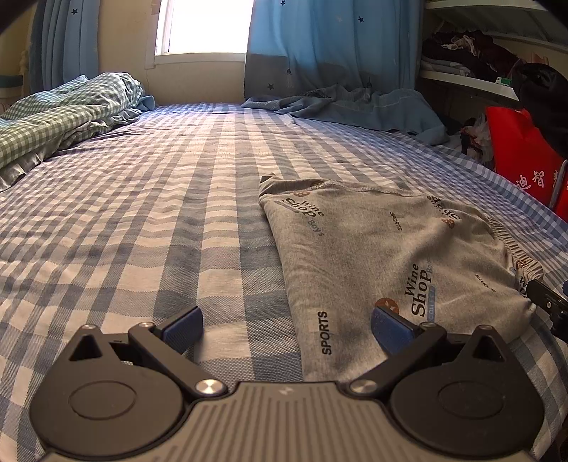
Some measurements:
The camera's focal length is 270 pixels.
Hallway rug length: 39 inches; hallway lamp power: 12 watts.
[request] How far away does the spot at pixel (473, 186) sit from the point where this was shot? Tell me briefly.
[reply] 522 millimetres from the camera.
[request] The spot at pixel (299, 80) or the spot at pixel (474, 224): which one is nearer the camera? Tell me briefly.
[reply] The spot at pixel (474, 224) is closer.
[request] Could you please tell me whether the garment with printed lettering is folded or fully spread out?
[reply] Folded
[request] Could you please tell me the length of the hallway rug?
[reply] 39 inches
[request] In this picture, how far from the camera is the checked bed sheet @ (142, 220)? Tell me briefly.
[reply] 231 millimetres or so.
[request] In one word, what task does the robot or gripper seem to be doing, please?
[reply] Folding
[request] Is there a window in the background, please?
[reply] Yes, there is a bright window at the back of the room.
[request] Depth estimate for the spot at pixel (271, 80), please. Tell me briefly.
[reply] I'd say 1183 millimetres.
